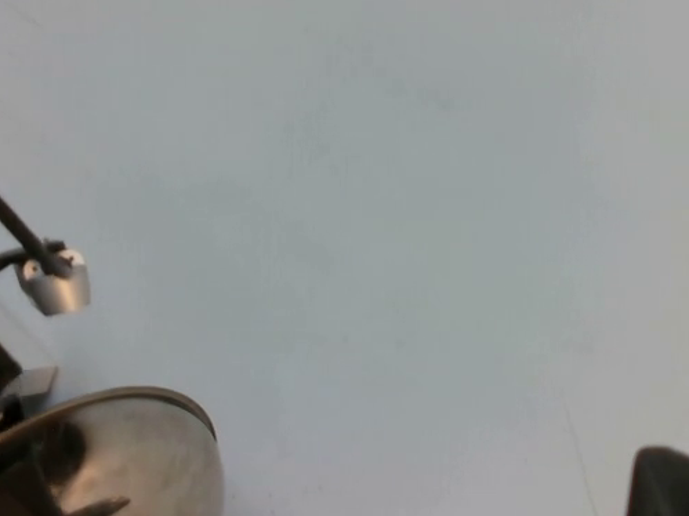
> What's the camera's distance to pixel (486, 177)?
54.6 cm
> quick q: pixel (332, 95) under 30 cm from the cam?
no
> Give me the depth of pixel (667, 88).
48.5 cm
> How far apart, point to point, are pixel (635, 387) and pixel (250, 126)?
32.9 cm
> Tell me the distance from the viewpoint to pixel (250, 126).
63.1 cm
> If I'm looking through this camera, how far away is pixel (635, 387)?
50.2 cm
